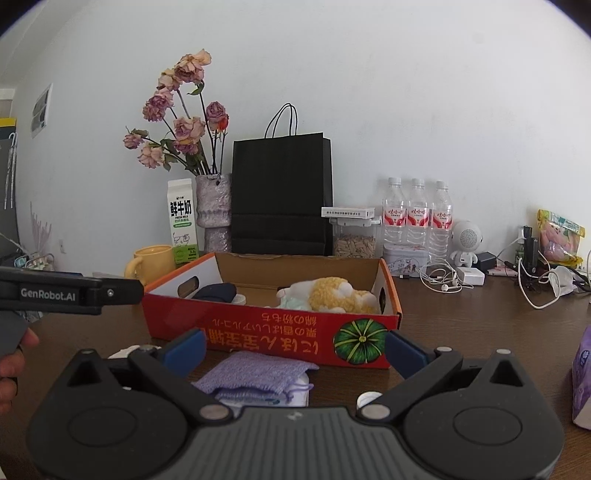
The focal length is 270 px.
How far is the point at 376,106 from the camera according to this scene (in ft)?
2.045

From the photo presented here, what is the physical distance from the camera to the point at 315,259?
1.627 ft

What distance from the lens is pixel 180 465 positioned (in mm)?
37

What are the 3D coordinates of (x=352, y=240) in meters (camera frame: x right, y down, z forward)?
(0.130, -0.060, 0.628)

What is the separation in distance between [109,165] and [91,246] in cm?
44.0

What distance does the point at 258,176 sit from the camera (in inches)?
26.28

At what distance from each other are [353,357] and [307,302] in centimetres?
9.1

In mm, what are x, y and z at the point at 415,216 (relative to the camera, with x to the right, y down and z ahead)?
(295, -123, 631)

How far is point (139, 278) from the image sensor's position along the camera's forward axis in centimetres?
51.9

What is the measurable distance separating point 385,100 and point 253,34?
1.600 feet

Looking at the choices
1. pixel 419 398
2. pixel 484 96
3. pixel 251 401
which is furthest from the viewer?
pixel 484 96

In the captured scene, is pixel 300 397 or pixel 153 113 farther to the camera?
pixel 153 113

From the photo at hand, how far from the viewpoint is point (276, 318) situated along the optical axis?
28.9 cm

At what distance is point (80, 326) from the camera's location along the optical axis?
14.12 inches

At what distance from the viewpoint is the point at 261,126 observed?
73.0 cm

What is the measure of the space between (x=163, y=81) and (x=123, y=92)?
1.917 ft

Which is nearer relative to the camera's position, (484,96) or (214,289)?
(214,289)

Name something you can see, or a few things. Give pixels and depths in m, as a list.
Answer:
- red cardboard box [266, 334]: 0.299 m
- table [461, 317]: 0.391 m
- plush sheep [332, 294]: 0.329 m
